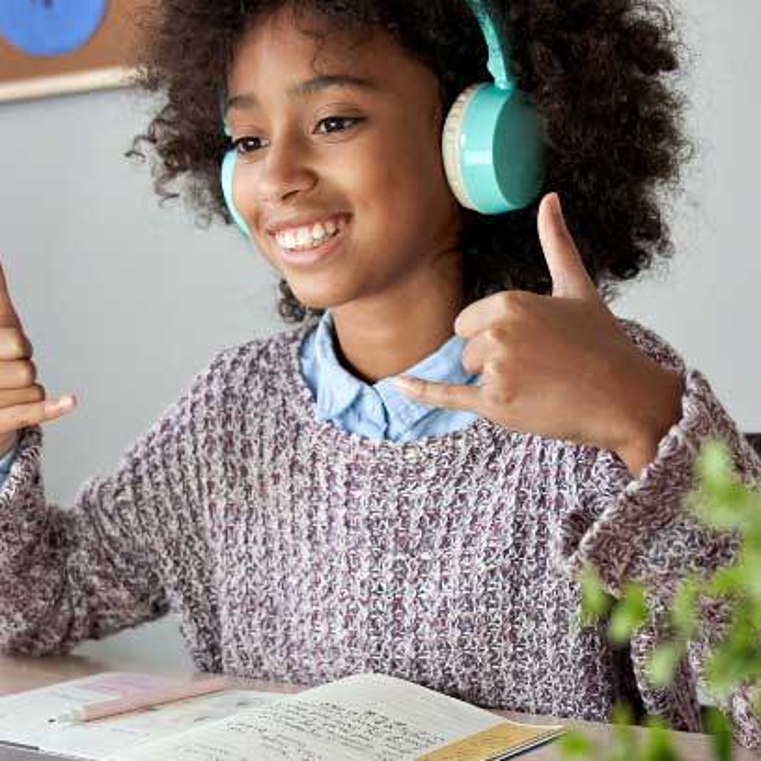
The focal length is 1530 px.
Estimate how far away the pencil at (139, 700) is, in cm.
91.4
